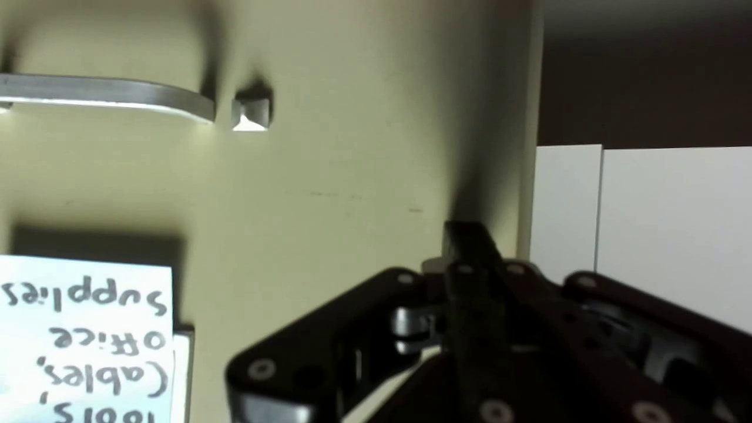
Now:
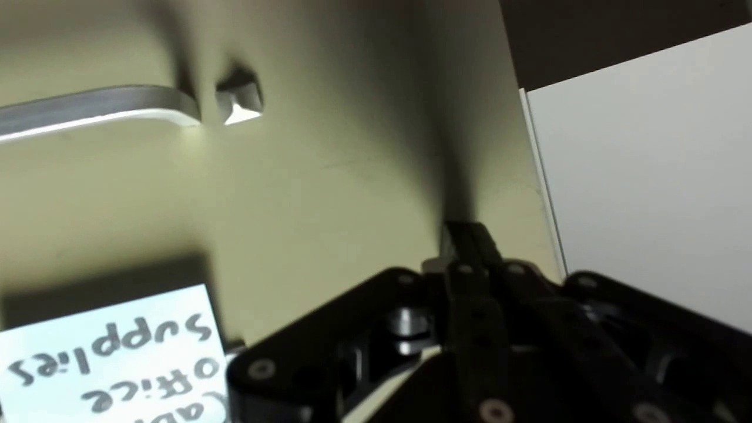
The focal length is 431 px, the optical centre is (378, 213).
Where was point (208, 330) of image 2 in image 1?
[164, 308]
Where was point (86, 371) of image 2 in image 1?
[58, 309]
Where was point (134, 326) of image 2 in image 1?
[105, 285]
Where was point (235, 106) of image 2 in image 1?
[242, 117]
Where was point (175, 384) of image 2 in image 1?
[125, 345]
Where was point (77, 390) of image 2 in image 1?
[47, 322]
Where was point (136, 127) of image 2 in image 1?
[162, 114]
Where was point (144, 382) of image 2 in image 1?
[101, 334]
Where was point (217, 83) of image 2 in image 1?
[237, 90]
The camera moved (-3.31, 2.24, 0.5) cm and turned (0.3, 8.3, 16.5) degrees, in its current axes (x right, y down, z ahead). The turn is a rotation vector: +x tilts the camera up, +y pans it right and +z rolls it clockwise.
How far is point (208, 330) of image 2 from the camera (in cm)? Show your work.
Same point in image 1: (164, 308)
Lens distortion: small
Without the rotation = (164, 308) rotated by (-0.3, -8.3, -16.5) degrees = (121, 389)
Shift in x = 121 - 208 = -87 px
Pixels from centre = 121 - 378 = -257 px
Depth = (focal length · move right - pixels from centre · move ahead) / shift = (431 · (-3.31) - (-257) · 0.5) / (-87) = (-1426.61 - (-128.5)) / (-87) = -1298.11 / (-87) = 14.9 cm
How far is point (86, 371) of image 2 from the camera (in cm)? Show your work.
Same point in image 1: (58, 309)
Lens distortion: small
Without the rotation = (58, 309) rotated by (-0.3, -8.3, -16.5) degrees = (-2, 431)
Shift in x = -2 - 86 = -88 px
Pixels from centre = -2 - 378 = -380 px
Depth = (focal length · move right - pixels from centre · move ahead) / shift = (431 · (-3.31) - (-380) · 0.5) / (-88) = (-1426.61 - (-190)) / (-88) = -1236.61 / (-88) = 14.1 cm
